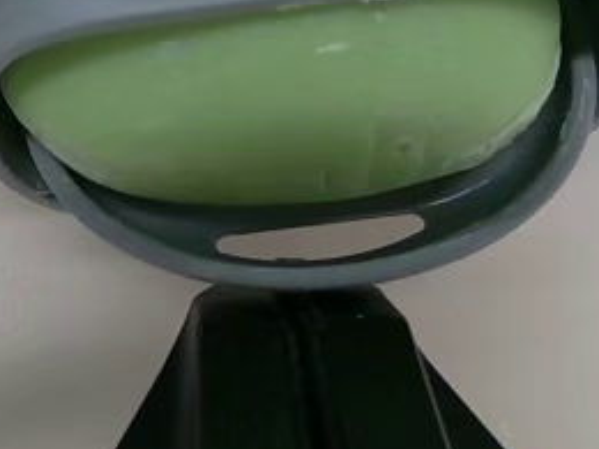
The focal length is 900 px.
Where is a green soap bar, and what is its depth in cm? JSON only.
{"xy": [346, 100], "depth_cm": 7.1}
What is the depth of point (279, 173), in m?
0.074
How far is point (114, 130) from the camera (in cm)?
7.1
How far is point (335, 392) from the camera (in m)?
0.072
